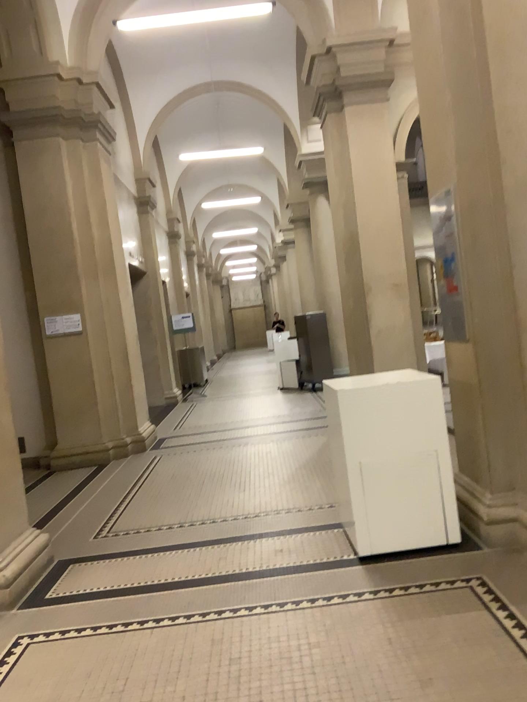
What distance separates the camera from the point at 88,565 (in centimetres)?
376

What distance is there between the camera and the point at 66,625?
299 centimetres

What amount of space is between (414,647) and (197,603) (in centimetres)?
116

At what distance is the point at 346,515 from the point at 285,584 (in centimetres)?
80

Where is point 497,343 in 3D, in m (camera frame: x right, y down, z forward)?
(1.32, -0.03, 3.31)

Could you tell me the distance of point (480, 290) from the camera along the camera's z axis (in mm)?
3357

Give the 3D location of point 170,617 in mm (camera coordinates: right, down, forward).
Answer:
(-477, 1355, 2951)

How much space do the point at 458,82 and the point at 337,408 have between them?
6.46ft

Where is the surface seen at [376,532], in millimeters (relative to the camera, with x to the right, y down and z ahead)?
(642, 1055, 3363)

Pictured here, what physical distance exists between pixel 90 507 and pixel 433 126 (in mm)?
3898

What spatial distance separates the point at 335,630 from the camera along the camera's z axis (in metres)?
2.64

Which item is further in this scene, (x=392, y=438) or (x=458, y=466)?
(x=458, y=466)

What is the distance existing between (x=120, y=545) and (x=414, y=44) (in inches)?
152

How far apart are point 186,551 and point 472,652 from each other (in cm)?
197

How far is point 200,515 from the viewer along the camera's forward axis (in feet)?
14.6

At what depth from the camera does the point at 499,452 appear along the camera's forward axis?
334 cm

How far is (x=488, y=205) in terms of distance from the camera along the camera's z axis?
3270mm

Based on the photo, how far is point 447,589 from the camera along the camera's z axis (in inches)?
113

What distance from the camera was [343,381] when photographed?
136 inches
